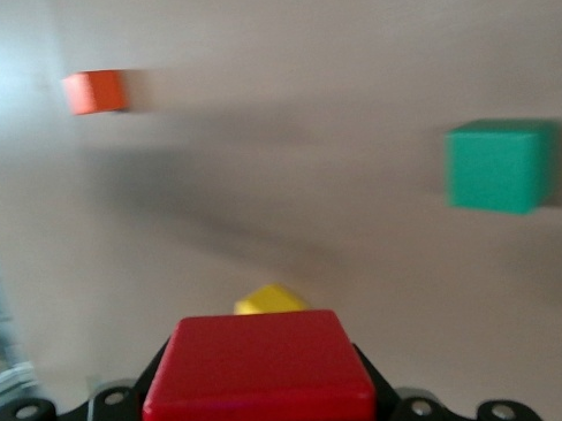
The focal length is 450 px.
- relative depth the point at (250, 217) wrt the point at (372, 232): 4 inches
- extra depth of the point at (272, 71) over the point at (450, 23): 5 inches
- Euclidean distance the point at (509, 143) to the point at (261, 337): 8 inches
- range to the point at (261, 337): 5 inches
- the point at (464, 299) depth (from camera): 14 inches
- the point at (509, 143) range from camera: 10 inches
